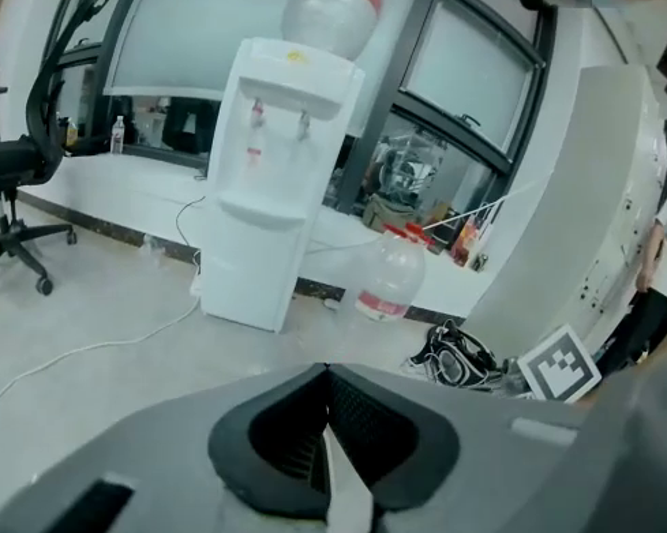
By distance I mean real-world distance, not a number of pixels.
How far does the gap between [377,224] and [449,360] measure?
702 mm

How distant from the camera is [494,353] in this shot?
96.7 centimetres

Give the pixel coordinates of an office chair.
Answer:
(7,179)

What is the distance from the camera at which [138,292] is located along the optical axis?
1.983ft

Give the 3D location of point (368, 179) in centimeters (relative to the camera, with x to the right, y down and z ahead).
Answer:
(19.9, -48.4, 108.2)

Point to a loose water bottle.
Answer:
[388, 278]

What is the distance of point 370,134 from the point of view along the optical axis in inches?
35.66

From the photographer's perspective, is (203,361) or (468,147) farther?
(468,147)

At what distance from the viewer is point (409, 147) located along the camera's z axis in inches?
39.70

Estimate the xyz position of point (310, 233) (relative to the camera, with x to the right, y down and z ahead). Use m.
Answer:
(-0.062, -0.088, 0.541)

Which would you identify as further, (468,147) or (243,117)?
(468,147)

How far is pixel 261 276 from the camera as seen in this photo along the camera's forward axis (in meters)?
0.592

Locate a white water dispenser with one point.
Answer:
(272,179)

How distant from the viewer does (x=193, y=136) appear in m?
0.912

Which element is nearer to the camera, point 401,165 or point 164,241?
point 164,241

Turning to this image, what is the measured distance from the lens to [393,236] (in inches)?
27.78

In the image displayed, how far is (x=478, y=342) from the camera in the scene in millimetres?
862

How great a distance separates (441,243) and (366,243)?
445 millimetres

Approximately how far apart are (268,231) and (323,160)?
0.232 m

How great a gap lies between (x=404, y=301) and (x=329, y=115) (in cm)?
64.1
